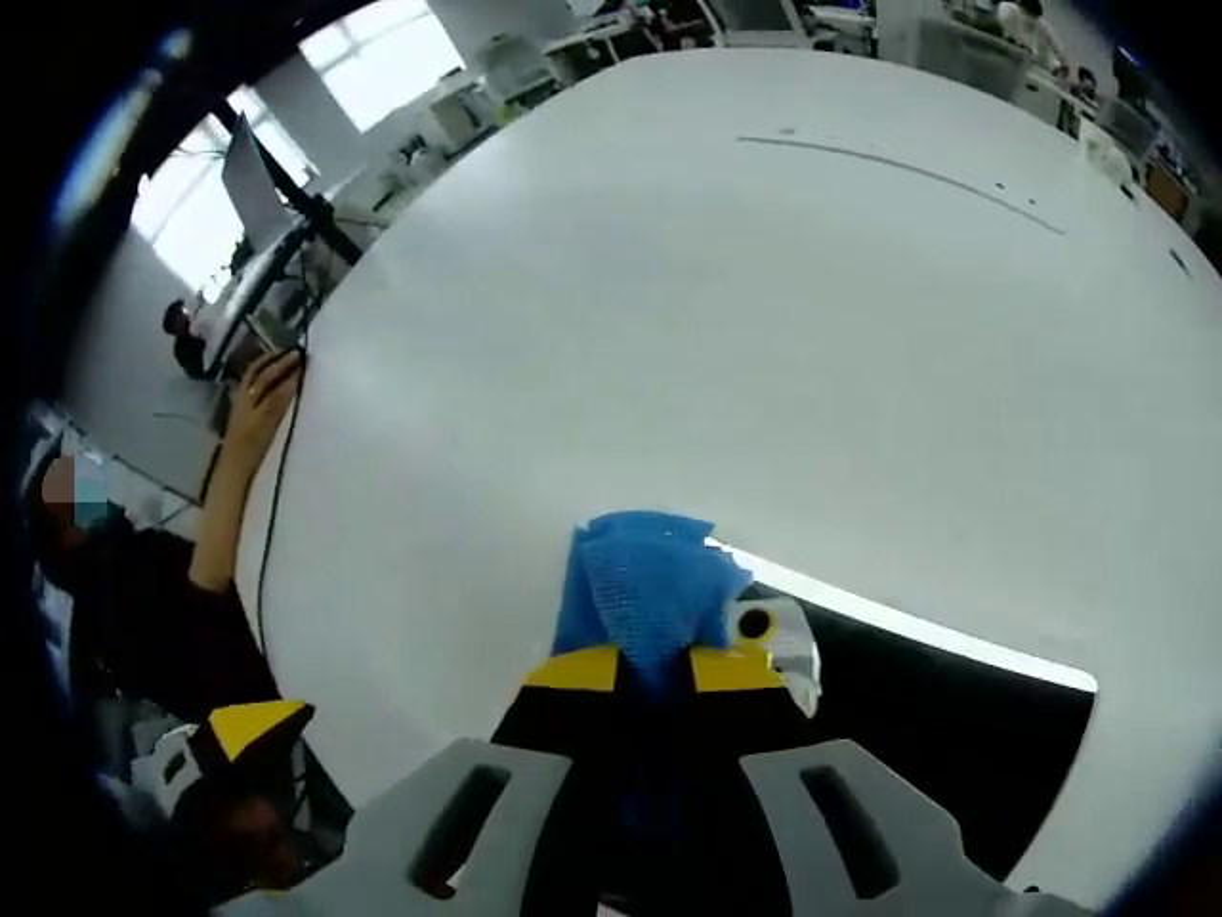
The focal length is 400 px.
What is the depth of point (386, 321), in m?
0.281
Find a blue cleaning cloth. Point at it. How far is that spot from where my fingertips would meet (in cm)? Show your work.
Where the fingertips would meet: at (668, 632), depth ≈ 12.8 cm
Blue cleaning cloth: at (646, 591), depth ≈ 10.4 cm
Ahead = object depth - fingertip depth = 10.4 - 12.8 = -2.4 cm
Right of the fingertips ≈ -0.8 cm
Down from the fingertips ≈ -2.3 cm
Straight-line distance = √(ahead² + right² + down²) = √((-2.4)² + (-0.8)² + (-2.3)²) = 3.4 cm
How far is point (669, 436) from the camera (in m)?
0.163
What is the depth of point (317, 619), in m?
0.186
